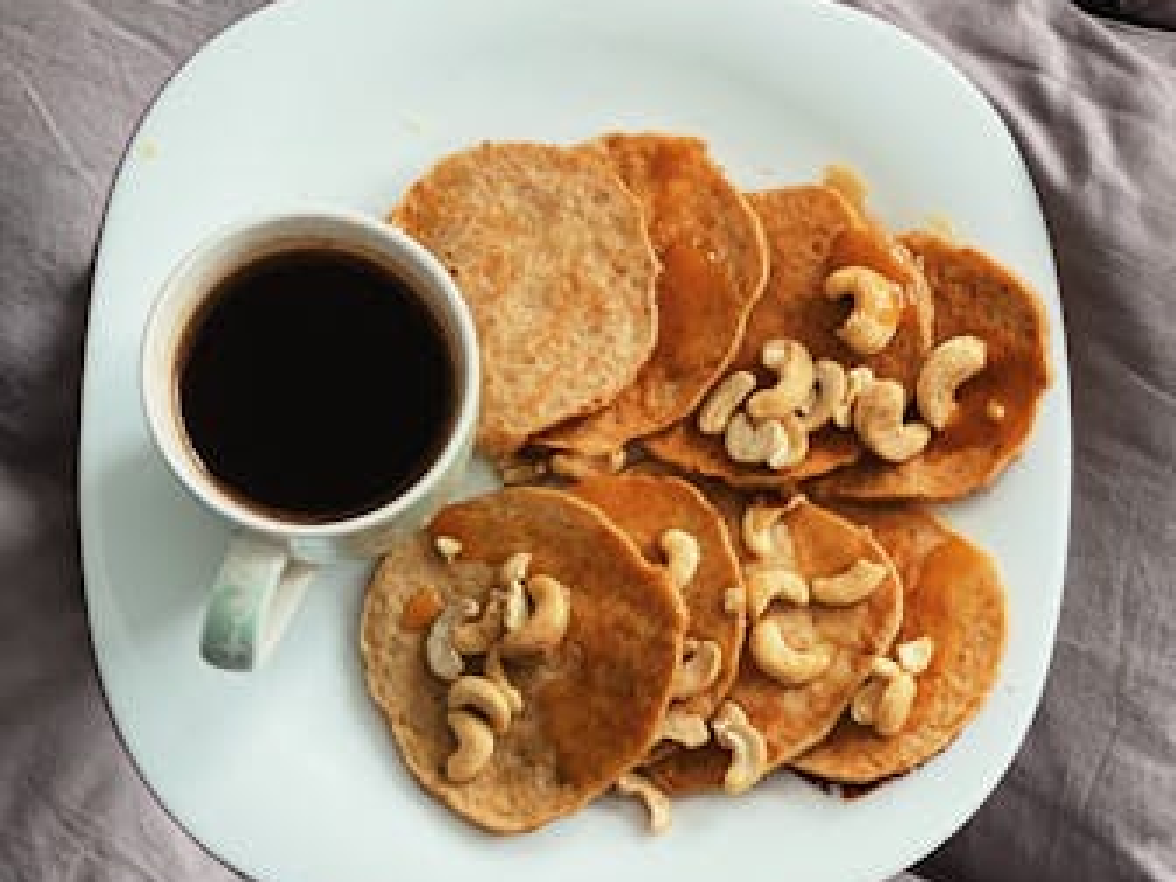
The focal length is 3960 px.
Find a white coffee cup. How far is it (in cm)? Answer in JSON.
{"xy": [302, 526], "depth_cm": 98.3}
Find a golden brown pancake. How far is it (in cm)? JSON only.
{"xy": [554, 687], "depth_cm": 103.1}
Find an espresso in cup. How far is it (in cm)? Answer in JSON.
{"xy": [306, 404], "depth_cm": 100.6}
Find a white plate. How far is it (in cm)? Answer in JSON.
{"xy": [362, 152], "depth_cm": 105.5}
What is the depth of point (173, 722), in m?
1.027
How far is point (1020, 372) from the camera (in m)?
1.060
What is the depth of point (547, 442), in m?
1.041
